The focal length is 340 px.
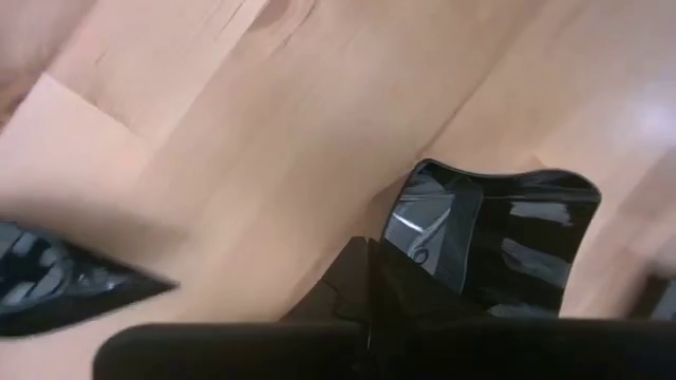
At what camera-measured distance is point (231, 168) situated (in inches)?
5.67

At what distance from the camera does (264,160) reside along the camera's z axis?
14.6 cm

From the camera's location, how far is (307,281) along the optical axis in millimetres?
163

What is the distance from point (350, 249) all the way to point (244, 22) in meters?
0.10

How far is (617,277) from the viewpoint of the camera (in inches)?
7.91

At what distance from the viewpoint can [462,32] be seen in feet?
0.49

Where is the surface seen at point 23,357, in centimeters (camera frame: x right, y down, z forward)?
(-13.1, 6.9, 14.2)

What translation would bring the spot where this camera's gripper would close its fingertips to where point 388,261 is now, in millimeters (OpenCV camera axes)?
(2, -1, -24)

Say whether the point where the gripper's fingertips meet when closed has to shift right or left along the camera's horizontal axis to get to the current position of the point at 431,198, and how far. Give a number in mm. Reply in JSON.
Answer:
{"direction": "right", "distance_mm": 33}

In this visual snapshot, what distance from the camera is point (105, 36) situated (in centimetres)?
12.4

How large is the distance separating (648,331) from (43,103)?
0.17 m

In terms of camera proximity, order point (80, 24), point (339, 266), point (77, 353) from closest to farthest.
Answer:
1. point (339, 266)
2. point (80, 24)
3. point (77, 353)

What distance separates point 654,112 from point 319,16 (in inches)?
7.13

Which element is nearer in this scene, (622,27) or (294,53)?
(294,53)

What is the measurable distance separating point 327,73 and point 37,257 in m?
0.13

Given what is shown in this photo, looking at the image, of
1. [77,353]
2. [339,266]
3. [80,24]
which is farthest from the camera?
[77,353]

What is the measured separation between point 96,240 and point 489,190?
0.18 m

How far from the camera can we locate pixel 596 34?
0.529 ft

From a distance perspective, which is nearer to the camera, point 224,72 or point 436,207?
point 224,72

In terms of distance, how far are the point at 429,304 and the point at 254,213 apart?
0.335ft

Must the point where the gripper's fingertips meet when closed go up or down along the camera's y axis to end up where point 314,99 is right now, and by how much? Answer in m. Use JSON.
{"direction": "up", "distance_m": 0.057}

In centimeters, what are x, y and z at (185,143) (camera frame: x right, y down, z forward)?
(-6.1, -2.0, 13.8)

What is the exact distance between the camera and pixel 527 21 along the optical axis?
0.504 ft

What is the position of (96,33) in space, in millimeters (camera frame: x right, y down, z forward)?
(-87, -58, 124)

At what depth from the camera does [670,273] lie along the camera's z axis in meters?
0.20

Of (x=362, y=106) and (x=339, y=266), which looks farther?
(x=362, y=106)

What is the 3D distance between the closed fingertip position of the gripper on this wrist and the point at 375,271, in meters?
0.02
